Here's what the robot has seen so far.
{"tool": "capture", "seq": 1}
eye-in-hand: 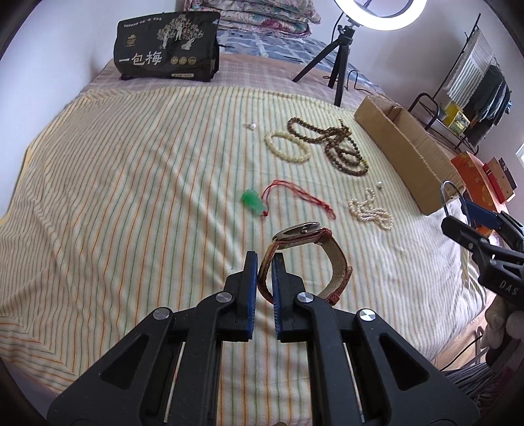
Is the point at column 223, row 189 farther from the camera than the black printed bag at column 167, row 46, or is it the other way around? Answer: The black printed bag at column 167, row 46
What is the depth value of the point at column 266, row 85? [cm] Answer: About 36.6 cm
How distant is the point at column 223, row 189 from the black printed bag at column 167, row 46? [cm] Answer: About 33.0 cm
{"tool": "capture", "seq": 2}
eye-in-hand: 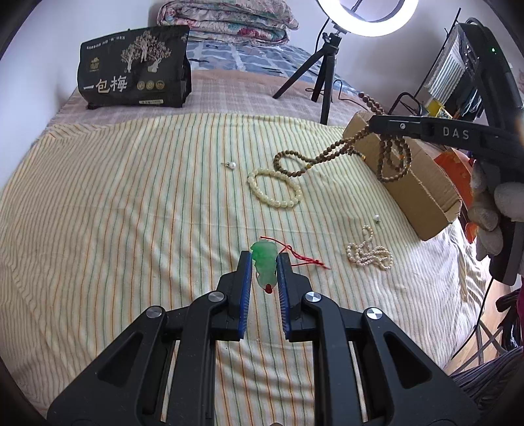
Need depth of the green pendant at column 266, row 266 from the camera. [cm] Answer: About 11.3 cm
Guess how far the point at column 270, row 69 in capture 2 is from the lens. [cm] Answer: About 58.9 cm
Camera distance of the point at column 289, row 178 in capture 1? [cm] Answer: About 23.6 cm
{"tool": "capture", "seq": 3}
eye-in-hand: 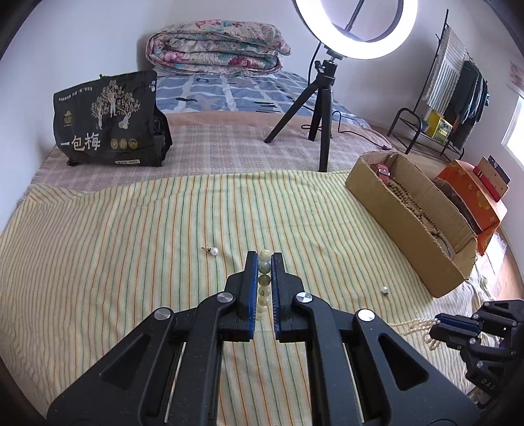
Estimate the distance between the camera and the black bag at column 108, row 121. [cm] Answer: About 21.7 cm
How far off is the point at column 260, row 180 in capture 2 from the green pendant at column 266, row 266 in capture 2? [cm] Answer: About 14.6 cm
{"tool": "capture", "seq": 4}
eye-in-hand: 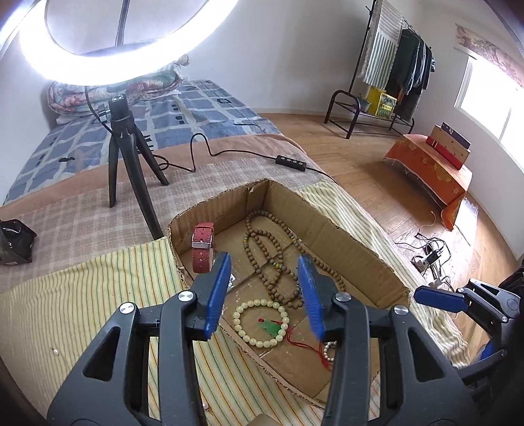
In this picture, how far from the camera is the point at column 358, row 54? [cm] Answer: About 152.2 cm
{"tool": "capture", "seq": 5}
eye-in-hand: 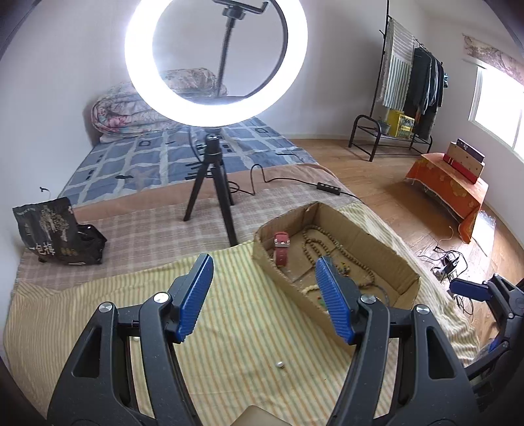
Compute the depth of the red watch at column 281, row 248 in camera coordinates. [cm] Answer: About 29.8 cm
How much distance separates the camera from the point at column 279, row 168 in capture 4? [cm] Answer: About 43.7 cm
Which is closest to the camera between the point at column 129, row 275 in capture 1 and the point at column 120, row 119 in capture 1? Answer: The point at column 129, row 275 in capture 1
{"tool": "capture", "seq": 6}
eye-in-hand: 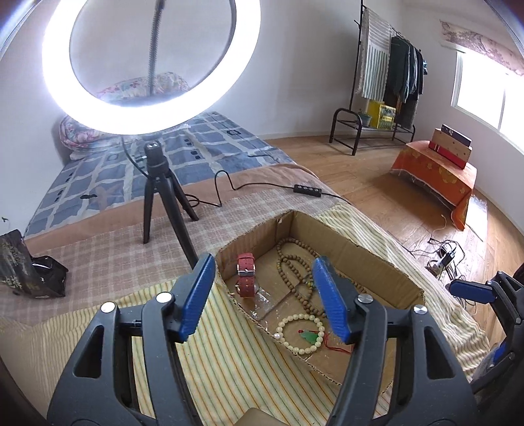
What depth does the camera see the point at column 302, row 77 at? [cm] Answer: About 155.8 cm
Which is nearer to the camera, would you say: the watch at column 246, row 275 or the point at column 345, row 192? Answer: The watch at column 246, row 275
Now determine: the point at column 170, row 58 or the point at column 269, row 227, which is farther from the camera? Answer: The point at column 269, row 227
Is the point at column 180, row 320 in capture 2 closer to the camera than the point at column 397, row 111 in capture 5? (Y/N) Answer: Y
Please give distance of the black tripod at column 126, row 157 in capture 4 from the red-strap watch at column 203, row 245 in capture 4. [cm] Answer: About 15.0 cm
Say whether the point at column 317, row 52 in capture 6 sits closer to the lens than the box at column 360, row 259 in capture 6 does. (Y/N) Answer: N
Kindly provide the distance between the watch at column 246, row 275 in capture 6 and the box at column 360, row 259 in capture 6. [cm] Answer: About 17.1 cm
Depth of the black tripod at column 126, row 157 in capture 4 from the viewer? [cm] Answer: About 20.6 cm
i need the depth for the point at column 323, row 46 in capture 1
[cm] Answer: About 104.6 cm
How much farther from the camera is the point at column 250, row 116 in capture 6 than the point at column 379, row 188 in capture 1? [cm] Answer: 134.5 cm
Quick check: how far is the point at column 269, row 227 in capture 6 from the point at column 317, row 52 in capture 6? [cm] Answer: About 192.4 cm
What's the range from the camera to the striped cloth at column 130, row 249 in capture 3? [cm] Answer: About 18.3 cm
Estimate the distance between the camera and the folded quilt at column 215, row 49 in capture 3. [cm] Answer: About 76.2 cm
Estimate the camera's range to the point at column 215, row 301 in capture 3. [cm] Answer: About 7.6 cm
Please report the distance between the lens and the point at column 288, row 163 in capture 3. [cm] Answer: About 34.9 cm
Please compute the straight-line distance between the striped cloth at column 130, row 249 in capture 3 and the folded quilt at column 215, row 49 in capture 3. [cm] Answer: About 102.0 cm
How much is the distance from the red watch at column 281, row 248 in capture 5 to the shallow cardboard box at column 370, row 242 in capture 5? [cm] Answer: About 17.1 cm
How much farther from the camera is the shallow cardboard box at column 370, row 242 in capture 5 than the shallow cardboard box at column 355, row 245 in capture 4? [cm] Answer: 9.8 cm
